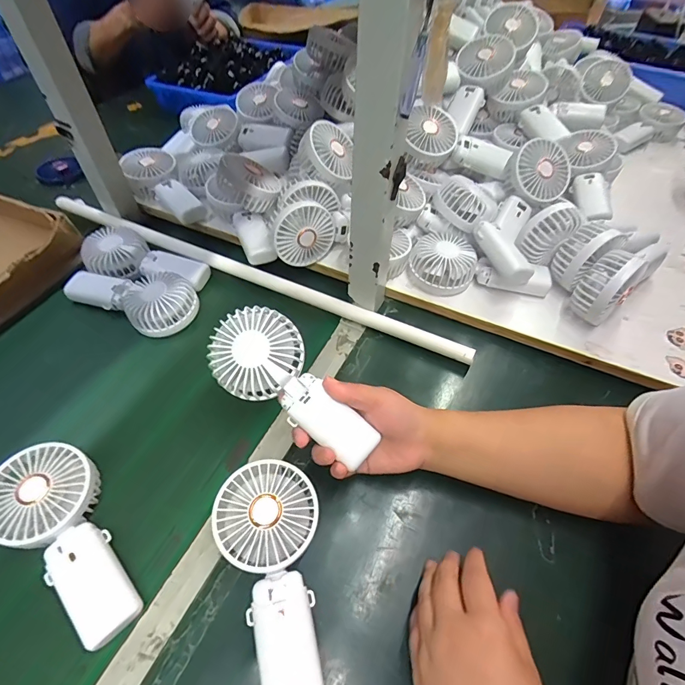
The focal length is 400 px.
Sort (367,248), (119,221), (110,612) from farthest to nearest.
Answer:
(119,221)
(367,248)
(110,612)

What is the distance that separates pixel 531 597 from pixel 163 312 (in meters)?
0.496

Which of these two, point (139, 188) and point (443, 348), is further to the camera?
point (139, 188)

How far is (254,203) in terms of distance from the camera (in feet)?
1.797

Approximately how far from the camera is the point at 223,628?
0.324 m

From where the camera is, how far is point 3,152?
0.791m

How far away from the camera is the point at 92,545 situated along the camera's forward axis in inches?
13.57

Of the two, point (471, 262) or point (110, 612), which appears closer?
point (110, 612)

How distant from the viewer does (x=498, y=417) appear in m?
0.381

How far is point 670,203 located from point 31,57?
3.158 ft

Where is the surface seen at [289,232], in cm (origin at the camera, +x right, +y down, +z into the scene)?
(-6.9, -14.2, 51.4)

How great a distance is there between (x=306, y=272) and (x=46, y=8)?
404mm

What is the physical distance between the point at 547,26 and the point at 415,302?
28.21 inches

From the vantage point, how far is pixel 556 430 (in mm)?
366

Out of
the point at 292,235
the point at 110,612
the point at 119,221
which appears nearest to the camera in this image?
the point at 110,612

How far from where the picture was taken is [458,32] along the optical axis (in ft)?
2.159

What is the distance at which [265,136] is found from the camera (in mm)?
670

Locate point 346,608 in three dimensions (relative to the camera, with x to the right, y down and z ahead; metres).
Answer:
(0.003, 0.225, 0.336)

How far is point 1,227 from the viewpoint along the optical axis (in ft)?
2.030

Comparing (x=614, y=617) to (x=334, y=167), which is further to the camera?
(x=334, y=167)

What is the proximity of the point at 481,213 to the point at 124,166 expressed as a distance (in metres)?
0.557

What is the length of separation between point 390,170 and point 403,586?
373mm

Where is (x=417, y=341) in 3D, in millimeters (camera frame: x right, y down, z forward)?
(94, -2, 497)
